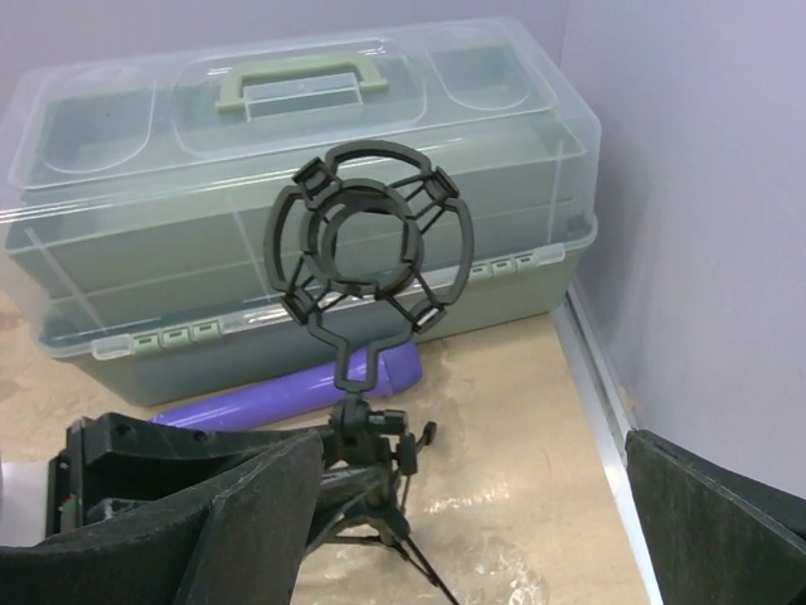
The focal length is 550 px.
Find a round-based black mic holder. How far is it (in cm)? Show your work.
Pixel: (336, 198)
Edges: (295, 319), (443, 172)
Apparent span = sqrt((443 - 295)^2 + (319 - 172)^2) = 209 px
Physical span: about 9.8 cm
Distance = focal length * physical span / apparent span = 550 * 9.8 / 209 = 25.8 cm
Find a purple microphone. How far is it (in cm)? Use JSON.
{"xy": [300, 393], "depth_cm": 44.6}
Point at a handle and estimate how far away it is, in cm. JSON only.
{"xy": [296, 68], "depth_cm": 41.5}
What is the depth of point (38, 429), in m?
0.449
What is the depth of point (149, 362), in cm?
40.6
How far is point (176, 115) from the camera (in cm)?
37.4
